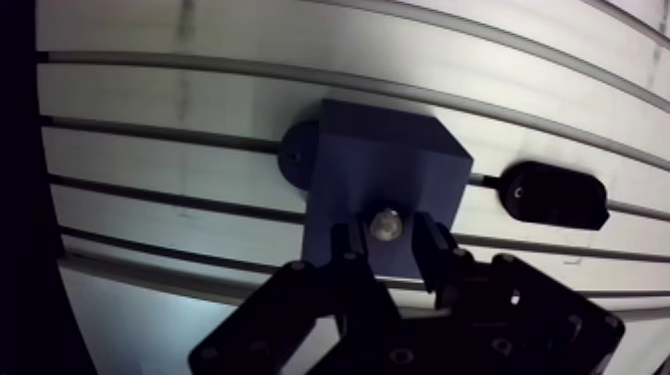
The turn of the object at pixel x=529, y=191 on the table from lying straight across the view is 0°.
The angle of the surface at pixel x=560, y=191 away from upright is 27°.
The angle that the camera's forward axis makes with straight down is 26°.
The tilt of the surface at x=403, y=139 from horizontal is 89°.
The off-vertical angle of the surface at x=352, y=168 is 88°.
